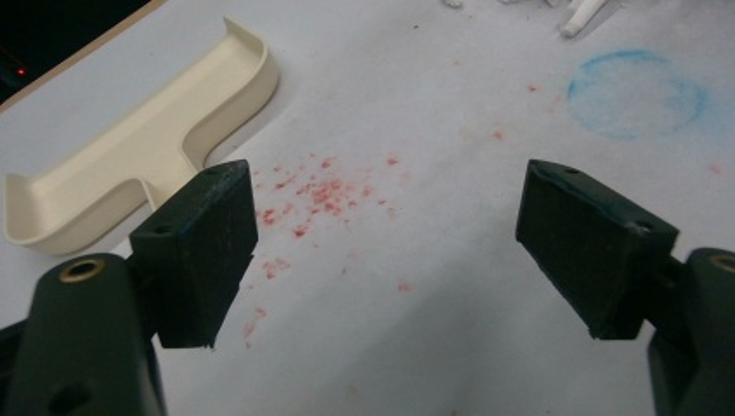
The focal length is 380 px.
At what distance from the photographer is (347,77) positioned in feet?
0.68

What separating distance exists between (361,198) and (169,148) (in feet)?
0.44

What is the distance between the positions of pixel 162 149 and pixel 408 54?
0.15 metres

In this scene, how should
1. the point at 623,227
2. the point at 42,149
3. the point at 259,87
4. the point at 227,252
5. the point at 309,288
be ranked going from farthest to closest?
the point at 42,149, the point at 259,87, the point at 309,288, the point at 227,252, the point at 623,227

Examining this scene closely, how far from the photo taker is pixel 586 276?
77 millimetres

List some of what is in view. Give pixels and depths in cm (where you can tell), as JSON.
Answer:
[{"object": "blue ring", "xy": [637, 94]}, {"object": "dustpan", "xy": [148, 163], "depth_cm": 22.1}]

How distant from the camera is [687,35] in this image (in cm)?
15.4

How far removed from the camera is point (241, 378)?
0.13m

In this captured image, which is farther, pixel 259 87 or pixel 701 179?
pixel 259 87

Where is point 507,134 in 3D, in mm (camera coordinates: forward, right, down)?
(155, 58, -31)

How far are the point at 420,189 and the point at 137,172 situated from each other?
170mm

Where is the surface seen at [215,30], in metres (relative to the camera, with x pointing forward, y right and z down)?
(0.292, -0.118, -0.139)

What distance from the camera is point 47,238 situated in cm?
18.6

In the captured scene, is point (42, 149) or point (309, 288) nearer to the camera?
point (309, 288)

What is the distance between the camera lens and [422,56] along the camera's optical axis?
199 mm

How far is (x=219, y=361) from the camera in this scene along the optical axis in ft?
0.46

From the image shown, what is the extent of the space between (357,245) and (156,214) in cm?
8.1

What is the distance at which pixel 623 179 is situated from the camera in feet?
0.43
